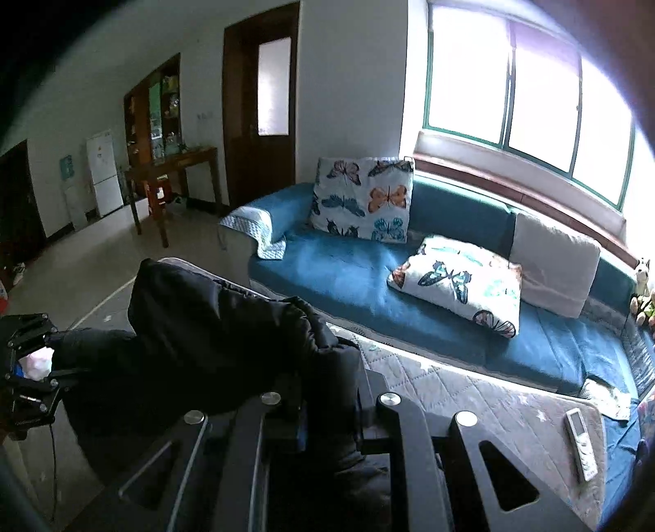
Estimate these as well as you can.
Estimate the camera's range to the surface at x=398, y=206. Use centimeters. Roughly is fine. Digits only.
129
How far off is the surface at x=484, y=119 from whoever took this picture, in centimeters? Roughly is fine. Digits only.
151
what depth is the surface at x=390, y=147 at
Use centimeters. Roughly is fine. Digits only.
145
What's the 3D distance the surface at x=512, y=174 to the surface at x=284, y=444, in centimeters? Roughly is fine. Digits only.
228
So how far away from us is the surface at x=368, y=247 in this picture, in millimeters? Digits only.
1235
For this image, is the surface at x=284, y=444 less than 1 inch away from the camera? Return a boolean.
false
